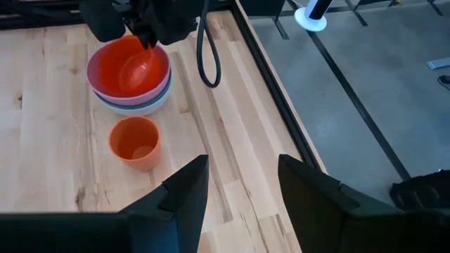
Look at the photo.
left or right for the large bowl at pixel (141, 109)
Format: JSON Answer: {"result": "left"}
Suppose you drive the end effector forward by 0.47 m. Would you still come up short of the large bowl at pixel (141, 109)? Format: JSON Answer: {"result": false}
